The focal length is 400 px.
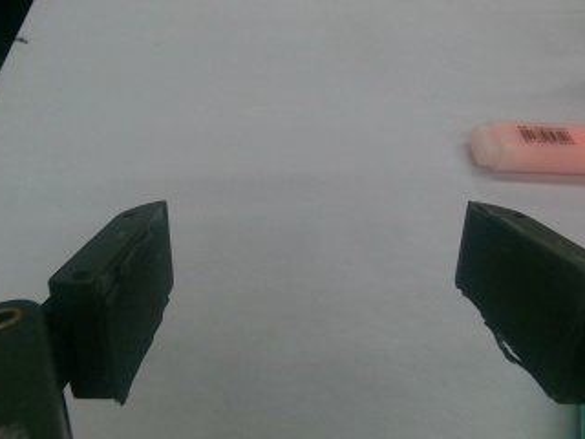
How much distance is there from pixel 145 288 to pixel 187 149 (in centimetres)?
10.9

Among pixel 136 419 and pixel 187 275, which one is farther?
pixel 187 275

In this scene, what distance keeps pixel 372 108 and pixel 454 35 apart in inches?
4.03

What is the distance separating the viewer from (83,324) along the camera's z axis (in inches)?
2.59

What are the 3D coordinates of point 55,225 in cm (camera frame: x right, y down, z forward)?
(-9.2, 0.2, 14.9)

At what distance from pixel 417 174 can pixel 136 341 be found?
0.475ft

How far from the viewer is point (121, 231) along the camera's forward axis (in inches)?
3.21

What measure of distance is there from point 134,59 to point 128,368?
0.632 feet

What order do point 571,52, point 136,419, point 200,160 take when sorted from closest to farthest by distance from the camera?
1. point 136,419
2. point 200,160
3. point 571,52

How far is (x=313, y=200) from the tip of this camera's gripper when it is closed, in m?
0.058

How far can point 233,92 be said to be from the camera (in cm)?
20.7

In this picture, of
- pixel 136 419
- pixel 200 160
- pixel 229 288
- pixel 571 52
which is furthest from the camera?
pixel 571 52

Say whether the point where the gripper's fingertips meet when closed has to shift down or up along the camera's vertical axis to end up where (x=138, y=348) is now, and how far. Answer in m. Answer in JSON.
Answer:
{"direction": "down", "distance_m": 0.024}

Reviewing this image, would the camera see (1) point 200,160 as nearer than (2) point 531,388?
No

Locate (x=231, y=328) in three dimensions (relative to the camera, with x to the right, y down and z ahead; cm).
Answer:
(-2.1, 3.6, 13.2)

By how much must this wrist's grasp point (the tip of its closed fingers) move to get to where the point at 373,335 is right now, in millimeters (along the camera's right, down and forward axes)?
(23, 37, 24)

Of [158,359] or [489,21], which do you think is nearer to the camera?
[158,359]

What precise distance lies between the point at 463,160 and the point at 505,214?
127 mm

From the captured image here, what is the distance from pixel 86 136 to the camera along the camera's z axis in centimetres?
17.9

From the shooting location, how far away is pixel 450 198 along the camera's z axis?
0.581ft

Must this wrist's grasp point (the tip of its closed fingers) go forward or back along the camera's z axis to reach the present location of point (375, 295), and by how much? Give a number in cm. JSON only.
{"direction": "forward", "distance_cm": 3.3}

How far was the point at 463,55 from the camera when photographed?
0.810ft

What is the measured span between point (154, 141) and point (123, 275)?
12.3 cm

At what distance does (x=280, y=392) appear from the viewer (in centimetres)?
12.2

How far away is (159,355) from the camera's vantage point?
12.5 cm

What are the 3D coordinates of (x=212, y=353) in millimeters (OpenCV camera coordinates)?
(-26, 43, 127)

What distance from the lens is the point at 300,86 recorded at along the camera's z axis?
0.215 metres
